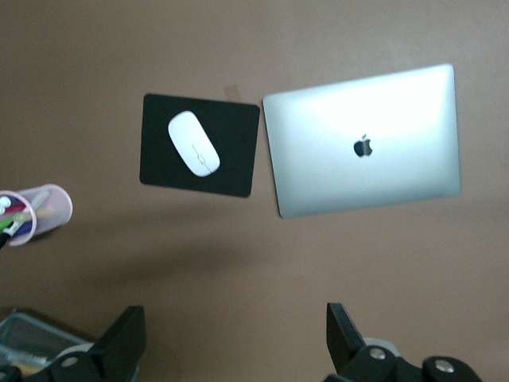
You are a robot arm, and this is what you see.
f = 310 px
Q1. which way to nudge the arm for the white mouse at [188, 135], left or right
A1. left

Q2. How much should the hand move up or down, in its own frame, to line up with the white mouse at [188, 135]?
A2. up: 13.0 centimetres

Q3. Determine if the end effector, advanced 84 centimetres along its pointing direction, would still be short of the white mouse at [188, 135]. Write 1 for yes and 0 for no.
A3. 0

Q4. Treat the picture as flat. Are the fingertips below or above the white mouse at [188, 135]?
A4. below

